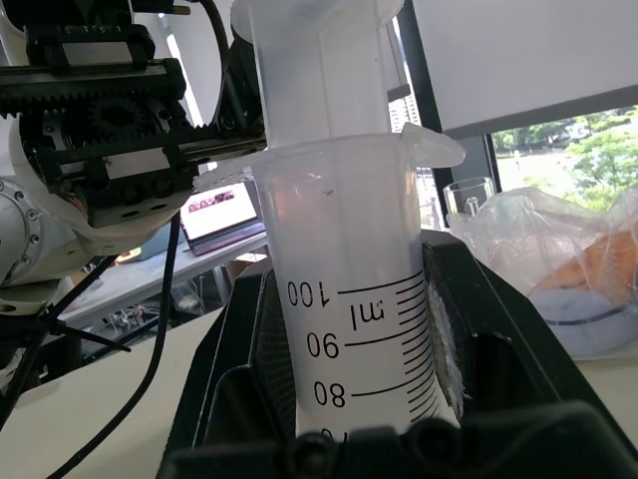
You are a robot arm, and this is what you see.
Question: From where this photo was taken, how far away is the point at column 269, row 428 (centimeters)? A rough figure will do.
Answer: Its depth is about 7 centimeters.

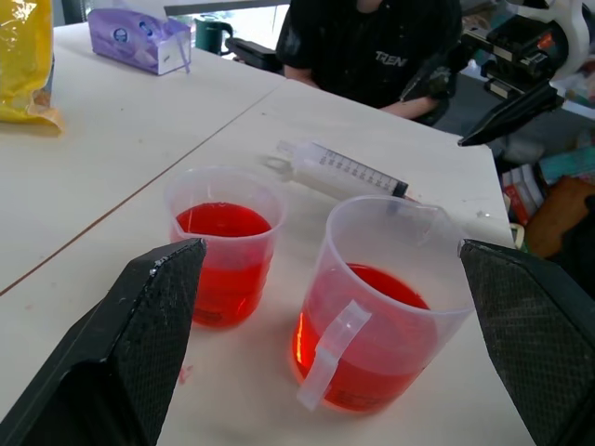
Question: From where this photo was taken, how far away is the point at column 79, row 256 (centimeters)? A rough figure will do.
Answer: Its depth is about 27 centimeters.

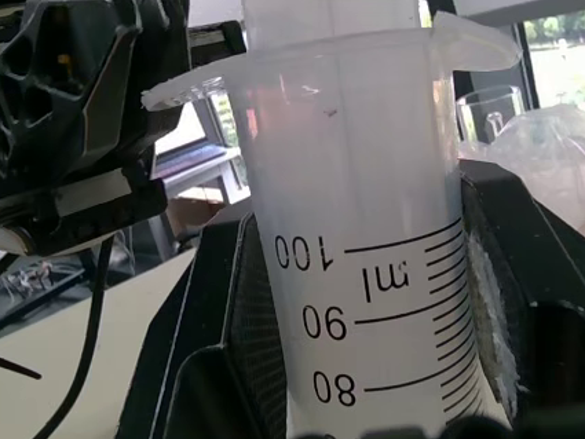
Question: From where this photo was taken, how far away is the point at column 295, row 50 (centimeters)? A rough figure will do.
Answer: Its depth is about 7 centimeters.

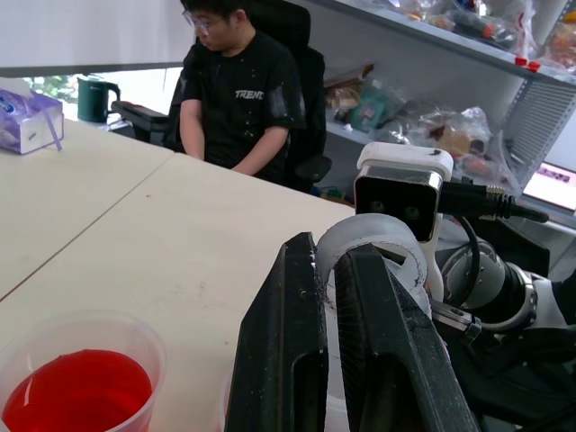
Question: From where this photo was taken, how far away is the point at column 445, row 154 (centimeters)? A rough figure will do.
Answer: Its depth is about 18 centimeters.

